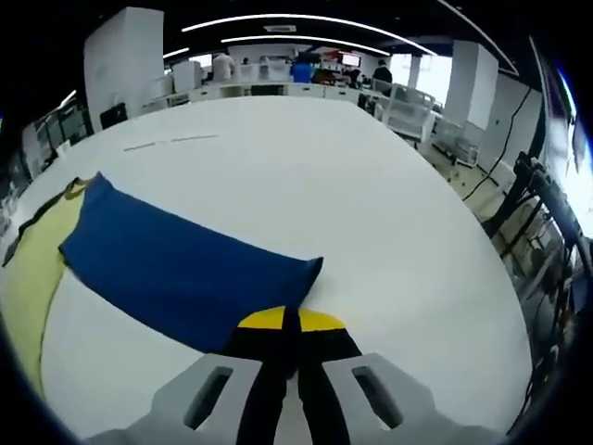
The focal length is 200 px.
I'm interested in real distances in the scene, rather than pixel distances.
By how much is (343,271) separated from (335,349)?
0.258 feet

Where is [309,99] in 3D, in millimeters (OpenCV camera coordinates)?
(75, -543, 740)

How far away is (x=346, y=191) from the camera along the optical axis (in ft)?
0.72

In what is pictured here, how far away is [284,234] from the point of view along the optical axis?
0.17 metres

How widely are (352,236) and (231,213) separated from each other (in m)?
0.12

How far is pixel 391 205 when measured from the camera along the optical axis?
0.679 feet

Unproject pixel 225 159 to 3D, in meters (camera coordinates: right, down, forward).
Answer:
(-0.100, -0.093, 0.268)

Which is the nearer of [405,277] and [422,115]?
[405,277]

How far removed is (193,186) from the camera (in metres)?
0.22

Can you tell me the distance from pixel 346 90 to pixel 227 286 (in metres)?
2.32

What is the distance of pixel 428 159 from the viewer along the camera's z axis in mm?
2259

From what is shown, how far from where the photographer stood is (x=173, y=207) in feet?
0.62

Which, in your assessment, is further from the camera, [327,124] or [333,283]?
[327,124]

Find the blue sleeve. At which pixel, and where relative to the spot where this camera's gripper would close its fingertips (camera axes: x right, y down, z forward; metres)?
(181, 268), offset (-0.099, -0.020, 0.005)

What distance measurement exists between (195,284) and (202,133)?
0.37m

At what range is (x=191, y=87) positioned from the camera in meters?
1.70

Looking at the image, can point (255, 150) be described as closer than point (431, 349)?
No

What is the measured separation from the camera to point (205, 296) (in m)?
0.12
